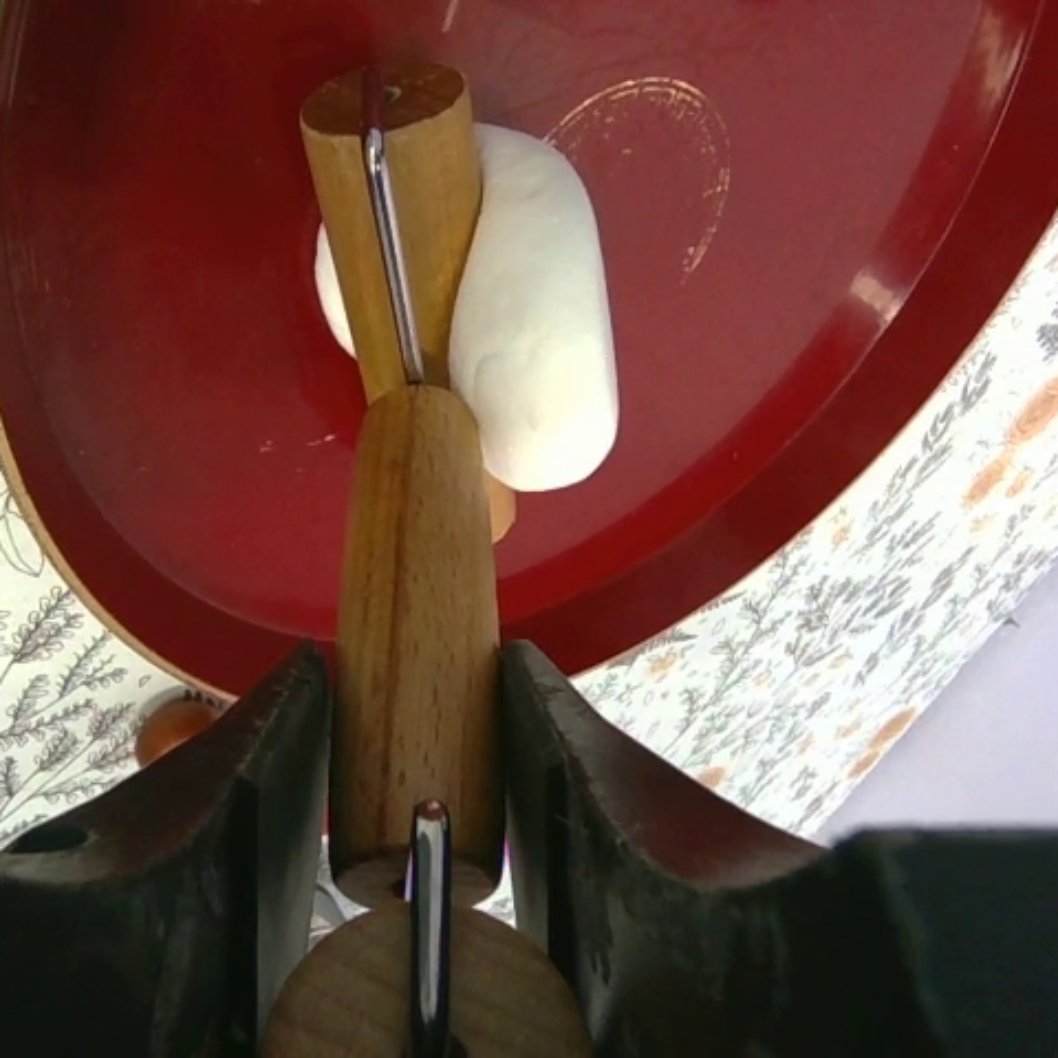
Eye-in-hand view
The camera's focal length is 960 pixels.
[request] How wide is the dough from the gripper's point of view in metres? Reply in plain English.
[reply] Something like 0.029 meters.
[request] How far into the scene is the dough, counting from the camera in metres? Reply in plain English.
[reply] Estimated at 0.173 meters.
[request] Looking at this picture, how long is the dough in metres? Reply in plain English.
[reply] Looks like 0.070 meters.
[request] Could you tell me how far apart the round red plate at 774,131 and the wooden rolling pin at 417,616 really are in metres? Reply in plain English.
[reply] approx 0.182 meters
